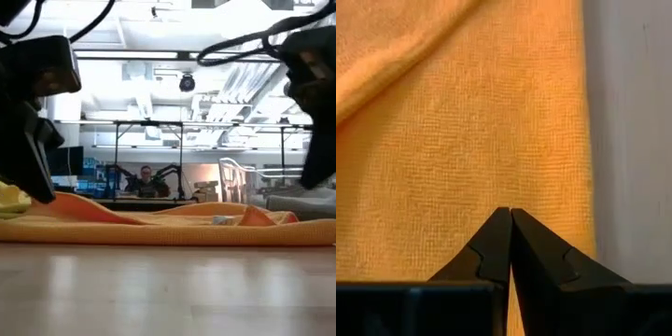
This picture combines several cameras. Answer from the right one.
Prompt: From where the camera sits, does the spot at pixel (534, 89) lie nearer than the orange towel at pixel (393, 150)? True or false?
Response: false

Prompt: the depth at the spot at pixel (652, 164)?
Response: around 153 millimetres

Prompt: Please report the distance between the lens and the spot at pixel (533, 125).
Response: around 140 millimetres

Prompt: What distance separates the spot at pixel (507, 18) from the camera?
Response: around 151 millimetres

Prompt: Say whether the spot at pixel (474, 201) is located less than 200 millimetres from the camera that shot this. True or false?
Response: true

